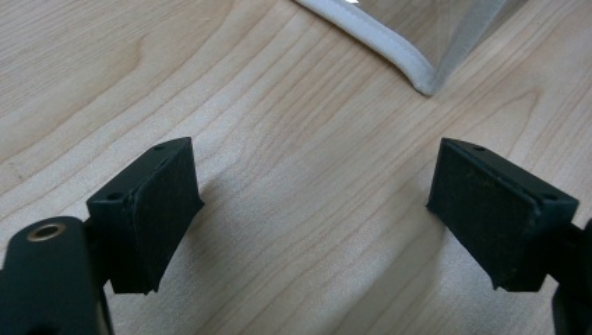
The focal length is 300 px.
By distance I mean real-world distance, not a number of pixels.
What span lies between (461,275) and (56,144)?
14.5 cm

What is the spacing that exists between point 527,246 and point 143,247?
80mm

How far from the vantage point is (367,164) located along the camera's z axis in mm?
108

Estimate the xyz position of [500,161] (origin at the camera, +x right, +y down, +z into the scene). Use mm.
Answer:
(52, -1, 76)

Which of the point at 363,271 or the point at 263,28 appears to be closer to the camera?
the point at 363,271

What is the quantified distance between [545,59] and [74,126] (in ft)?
0.632

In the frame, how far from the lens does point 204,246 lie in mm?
95

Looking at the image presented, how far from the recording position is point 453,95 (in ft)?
0.395

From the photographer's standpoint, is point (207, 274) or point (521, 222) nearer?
point (521, 222)

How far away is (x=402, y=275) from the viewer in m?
0.093

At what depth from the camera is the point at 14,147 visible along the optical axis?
10.8cm

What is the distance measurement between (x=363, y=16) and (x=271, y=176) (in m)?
0.081

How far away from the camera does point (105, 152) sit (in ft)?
0.353

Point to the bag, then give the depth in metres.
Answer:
[401,59], 0.120 metres

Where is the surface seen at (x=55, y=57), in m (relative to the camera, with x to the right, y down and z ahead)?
(-0.099, -0.045, 0.124)

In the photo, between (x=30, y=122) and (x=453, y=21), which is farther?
(x=453, y=21)

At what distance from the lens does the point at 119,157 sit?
107 millimetres

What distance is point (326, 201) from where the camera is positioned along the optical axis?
0.102 meters
